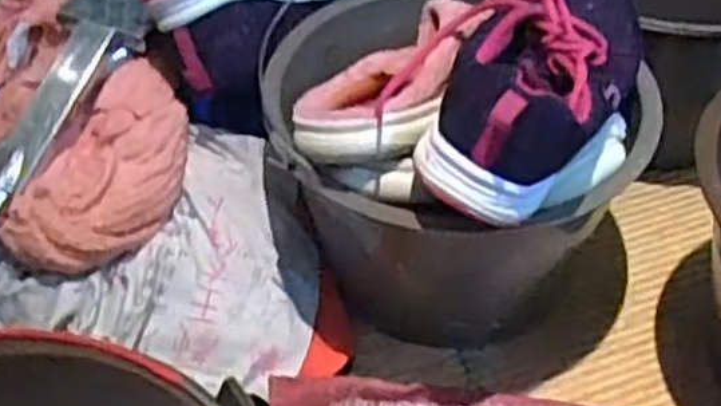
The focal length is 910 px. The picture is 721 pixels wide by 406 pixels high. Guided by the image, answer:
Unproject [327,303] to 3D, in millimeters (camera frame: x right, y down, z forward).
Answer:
(-26, 77, 706)

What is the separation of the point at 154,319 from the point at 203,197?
99mm

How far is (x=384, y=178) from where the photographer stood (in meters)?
0.552

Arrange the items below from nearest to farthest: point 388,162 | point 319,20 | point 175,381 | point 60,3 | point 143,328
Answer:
point 175,381 → point 388,162 → point 143,328 → point 319,20 → point 60,3

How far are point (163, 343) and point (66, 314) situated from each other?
0.069 meters

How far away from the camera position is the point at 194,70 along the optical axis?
65.7cm

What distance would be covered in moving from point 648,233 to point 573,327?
0.122m

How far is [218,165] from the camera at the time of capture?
694 mm

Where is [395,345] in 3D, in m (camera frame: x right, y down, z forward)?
(0.026, 0.107, 0.694)

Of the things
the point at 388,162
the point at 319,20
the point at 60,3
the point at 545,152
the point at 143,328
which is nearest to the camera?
the point at 545,152

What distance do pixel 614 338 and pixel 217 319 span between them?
29.6 centimetres

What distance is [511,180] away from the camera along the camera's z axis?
0.500 m

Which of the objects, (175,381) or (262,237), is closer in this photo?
(175,381)

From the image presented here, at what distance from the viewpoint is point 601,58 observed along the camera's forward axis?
23.15 inches

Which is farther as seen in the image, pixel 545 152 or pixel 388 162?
pixel 388 162

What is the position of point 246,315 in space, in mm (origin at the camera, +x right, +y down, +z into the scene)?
(-79, 78, 645)

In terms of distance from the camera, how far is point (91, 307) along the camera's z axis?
63.3 cm

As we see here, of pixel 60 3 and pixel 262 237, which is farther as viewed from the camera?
pixel 60 3

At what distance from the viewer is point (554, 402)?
0.628 m

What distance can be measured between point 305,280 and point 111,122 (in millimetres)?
184

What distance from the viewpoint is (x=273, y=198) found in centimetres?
70.2

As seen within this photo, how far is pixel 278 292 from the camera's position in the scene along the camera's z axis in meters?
0.658
